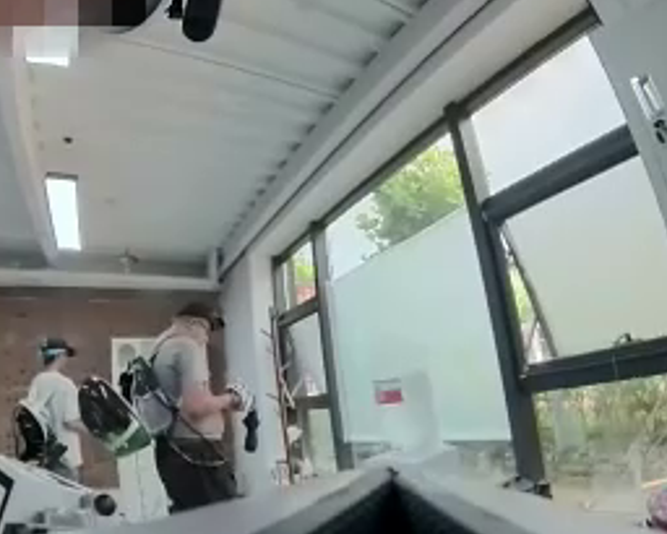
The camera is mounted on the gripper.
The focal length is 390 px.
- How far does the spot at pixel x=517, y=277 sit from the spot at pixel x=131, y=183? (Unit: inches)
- About 113.5 in apart.
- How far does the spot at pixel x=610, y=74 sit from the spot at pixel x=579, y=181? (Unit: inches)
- About 35.9 in apart.
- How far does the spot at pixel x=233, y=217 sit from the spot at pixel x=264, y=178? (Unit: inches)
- About 28.7 in apart.
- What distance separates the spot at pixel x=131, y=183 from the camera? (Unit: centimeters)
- Close to 303.4 cm.
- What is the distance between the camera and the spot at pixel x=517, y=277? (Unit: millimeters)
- I'd estimate 1775 mm.
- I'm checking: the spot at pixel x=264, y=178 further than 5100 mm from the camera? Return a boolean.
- false
